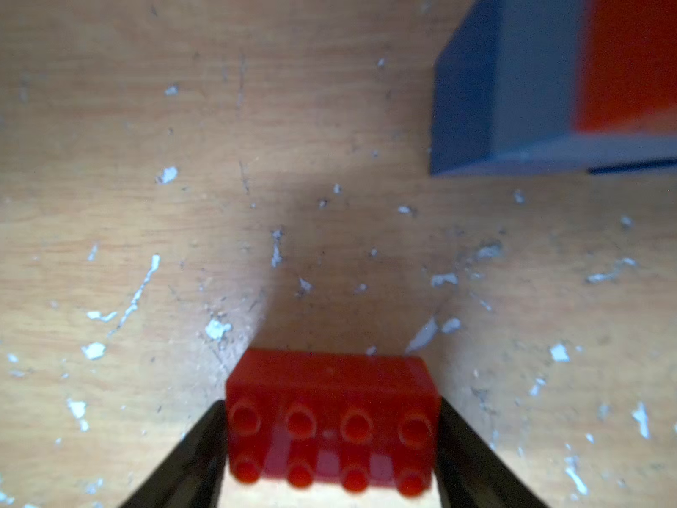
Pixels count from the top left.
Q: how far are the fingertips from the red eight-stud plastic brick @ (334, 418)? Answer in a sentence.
The gap from the gripper tips to the red eight-stud plastic brick @ (334, 418) is around 2.0 centimeters.
